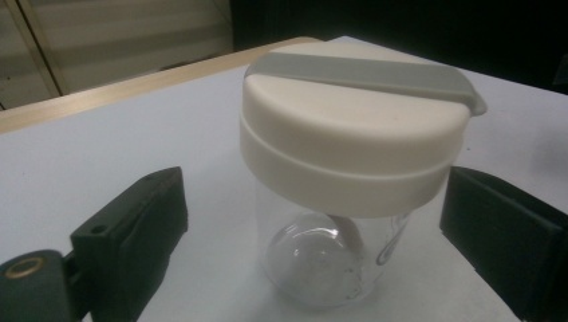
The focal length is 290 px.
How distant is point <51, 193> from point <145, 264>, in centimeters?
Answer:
19.0cm.
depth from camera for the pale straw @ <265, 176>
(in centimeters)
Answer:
Not in this picture.
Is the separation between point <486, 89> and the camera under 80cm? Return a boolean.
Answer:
True
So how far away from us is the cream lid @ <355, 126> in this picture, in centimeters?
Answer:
7.8cm.
